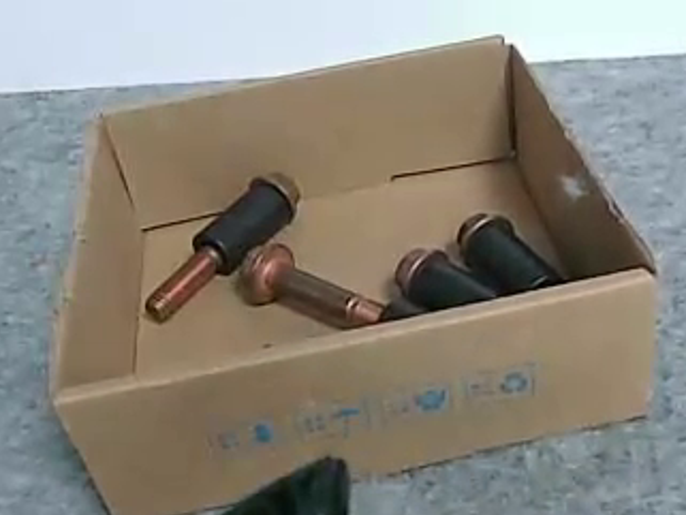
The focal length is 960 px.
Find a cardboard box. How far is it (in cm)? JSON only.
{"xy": [201, 407], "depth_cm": 23.7}
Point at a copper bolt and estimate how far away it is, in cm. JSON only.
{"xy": [272, 278], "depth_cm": 31.9}
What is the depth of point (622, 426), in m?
0.268
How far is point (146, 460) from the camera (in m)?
0.245
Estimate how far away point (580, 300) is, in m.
0.239
